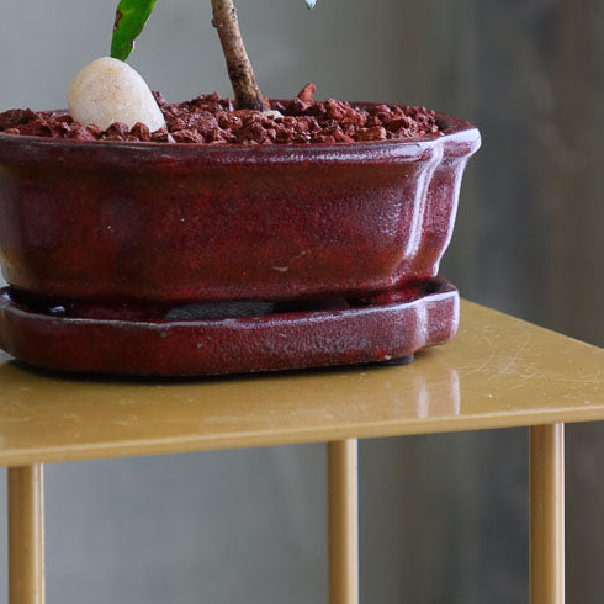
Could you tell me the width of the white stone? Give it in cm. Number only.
3.9
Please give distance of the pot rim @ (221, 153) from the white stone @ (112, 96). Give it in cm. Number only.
7.4
